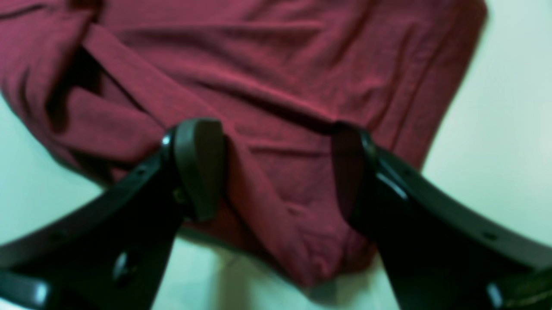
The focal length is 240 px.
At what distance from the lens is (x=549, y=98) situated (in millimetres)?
112

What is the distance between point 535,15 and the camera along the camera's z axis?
12.4 centimetres

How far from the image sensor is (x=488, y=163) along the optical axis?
10.7 cm

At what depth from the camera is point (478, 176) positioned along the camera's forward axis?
0.347 feet

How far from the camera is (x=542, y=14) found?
4.86 inches

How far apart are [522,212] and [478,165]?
2.6 cm

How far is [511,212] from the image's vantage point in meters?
0.102

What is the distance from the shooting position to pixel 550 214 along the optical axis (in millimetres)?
101

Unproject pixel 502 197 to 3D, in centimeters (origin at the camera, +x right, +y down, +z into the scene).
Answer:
(10.0, 1.9, 10.3)

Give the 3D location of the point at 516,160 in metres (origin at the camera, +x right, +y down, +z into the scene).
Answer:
(0.109, 0.002, 0.106)

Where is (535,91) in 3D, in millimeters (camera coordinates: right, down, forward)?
(127, -31, 113)

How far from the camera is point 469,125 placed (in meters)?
0.112
